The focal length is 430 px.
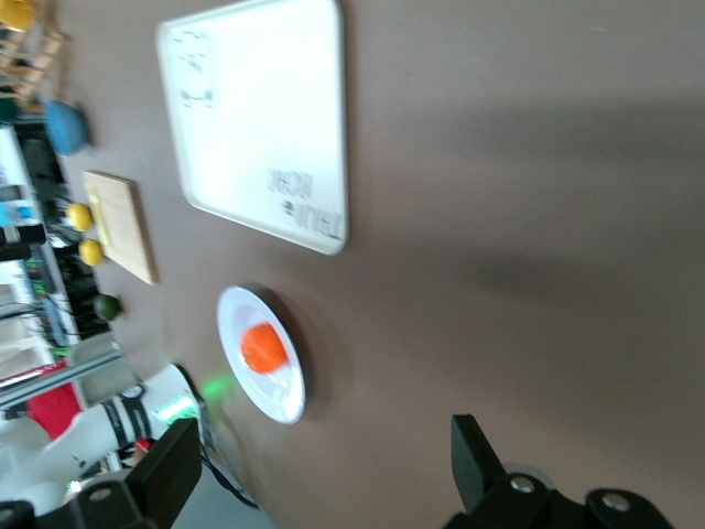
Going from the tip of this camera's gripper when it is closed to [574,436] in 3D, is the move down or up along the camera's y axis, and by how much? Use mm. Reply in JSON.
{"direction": "down", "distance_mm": 80}

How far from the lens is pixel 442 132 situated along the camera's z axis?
1.150ft

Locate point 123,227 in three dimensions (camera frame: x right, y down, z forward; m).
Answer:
(-0.551, -0.092, 1.010)

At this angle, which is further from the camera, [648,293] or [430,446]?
[430,446]

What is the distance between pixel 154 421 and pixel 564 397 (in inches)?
36.57

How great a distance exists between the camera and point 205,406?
3.356ft

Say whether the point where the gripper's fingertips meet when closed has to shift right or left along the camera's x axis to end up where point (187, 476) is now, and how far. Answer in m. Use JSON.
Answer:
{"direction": "left", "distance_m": 0.044}

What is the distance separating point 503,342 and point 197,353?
769 millimetres

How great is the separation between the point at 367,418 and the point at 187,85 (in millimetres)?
530

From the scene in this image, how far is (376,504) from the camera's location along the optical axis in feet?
1.953

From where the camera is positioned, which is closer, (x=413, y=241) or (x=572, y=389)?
(x=572, y=389)

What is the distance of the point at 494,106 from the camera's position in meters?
0.313

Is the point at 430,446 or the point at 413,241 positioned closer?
the point at 413,241

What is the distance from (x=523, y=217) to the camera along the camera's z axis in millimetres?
322

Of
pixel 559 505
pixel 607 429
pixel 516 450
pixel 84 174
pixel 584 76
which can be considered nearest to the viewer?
pixel 559 505

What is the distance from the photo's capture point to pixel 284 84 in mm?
467

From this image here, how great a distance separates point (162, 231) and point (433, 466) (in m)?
0.701

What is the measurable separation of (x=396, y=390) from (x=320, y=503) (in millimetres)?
370

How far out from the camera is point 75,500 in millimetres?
101

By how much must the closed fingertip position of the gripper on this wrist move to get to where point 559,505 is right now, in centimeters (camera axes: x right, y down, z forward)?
(6.0, -0.2, -6.3)

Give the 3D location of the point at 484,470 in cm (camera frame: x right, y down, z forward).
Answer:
(3.5, 5.5, 11.3)

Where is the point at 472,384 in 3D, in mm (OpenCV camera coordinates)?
(112, 113, 408)

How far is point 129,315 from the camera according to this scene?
1.316m

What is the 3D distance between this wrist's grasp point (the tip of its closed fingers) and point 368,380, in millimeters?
371

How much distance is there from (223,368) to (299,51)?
64.6 centimetres

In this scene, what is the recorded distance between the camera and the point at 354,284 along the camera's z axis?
489mm

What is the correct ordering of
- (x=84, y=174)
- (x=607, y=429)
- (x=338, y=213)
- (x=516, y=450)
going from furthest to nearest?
(x=84, y=174), (x=338, y=213), (x=516, y=450), (x=607, y=429)
